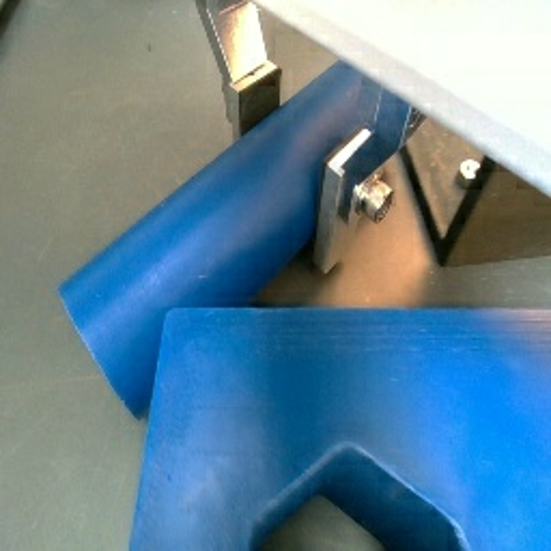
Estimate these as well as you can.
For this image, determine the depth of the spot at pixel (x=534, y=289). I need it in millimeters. Approximately 143 millimeters.
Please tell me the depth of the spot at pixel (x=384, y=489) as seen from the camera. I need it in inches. Roughly 2.8 inches.
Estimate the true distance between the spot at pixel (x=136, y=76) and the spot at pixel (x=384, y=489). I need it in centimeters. Roughly 21.8 centimeters in a straight line.
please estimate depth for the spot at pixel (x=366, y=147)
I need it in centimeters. The spot at pixel (x=366, y=147) sits about 12.4 centimeters away.
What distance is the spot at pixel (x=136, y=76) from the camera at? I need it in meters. Looks like 0.211 meters.
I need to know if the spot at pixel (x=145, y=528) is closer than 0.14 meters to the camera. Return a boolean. true
